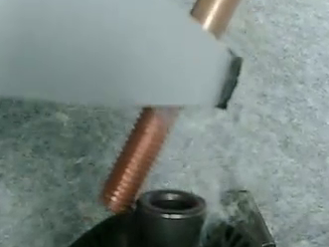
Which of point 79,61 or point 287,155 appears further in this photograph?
point 287,155

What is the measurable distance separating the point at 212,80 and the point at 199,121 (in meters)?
0.197

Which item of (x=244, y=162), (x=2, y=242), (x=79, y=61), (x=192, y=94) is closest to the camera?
(x=79, y=61)

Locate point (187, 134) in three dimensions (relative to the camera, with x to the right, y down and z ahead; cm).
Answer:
(1.5, 0.7, 28.6)

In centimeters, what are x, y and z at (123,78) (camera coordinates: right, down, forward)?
(-0.7, -0.8, 7.5)

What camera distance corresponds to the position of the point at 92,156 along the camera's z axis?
258 mm

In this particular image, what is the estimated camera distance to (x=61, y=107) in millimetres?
279

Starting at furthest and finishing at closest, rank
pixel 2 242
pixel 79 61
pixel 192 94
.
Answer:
pixel 2 242, pixel 192 94, pixel 79 61

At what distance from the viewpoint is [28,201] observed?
0.230m

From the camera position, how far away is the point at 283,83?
348 mm

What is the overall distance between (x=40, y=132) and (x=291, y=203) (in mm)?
153

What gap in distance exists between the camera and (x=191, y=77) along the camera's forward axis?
0.092 m

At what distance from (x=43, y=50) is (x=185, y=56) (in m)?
0.032

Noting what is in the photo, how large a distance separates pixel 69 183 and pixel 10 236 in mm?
41

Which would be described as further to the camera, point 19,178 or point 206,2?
point 19,178

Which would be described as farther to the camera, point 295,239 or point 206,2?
point 295,239

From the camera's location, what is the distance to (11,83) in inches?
2.44

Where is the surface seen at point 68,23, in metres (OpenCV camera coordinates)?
(-0.013, -0.014, 0.064)

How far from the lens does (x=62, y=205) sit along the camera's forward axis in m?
0.232

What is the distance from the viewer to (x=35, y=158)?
0.817ft

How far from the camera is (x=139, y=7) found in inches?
2.85
